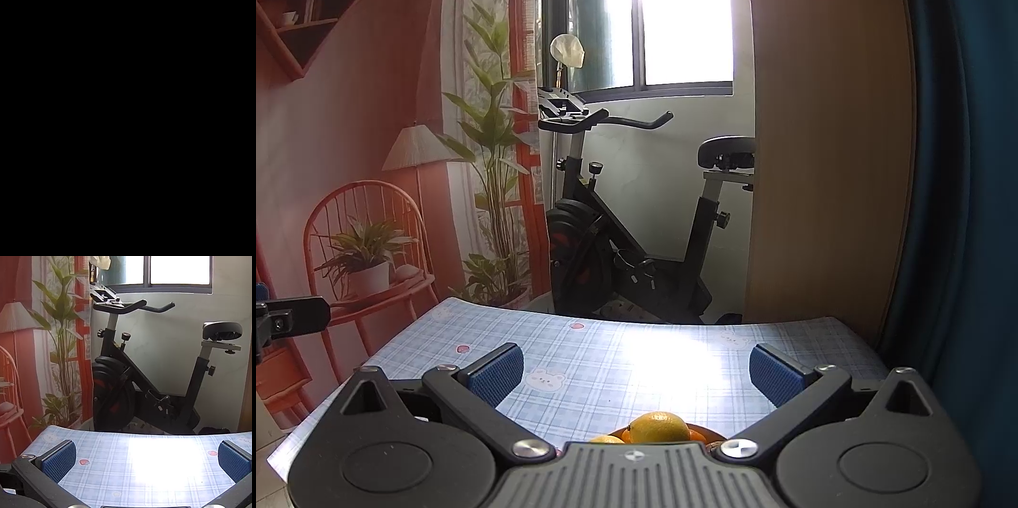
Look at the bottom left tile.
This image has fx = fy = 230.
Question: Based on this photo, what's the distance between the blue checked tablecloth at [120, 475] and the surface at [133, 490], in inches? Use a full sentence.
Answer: A string stretched from the blue checked tablecloth at [120, 475] to the surface at [133, 490] would measure 2.5 inches.

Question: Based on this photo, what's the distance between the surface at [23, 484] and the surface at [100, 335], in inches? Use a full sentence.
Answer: A string stretched from the surface at [23, 484] to the surface at [100, 335] would measure 52.6 inches.

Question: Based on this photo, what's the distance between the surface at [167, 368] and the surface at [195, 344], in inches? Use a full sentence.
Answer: A string stretched from the surface at [167, 368] to the surface at [195, 344] would measure 10.0 inches.

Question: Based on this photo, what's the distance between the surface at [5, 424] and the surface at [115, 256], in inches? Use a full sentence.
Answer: A string stretched from the surface at [5, 424] to the surface at [115, 256] would measure 58.9 inches.

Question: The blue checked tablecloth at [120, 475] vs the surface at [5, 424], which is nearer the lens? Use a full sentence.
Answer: In this photo, of the blue checked tablecloth at [120, 475] and the surface at [5, 424], the one closer to the camera is the blue checked tablecloth at [120, 475].

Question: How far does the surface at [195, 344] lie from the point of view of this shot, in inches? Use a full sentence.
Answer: The camera sees the surface at [195, 344] at a depth of 54.4 inches.

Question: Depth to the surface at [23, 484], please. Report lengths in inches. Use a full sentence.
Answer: The surface at [23, 484] appears at a camera distance of 3.0 inches.

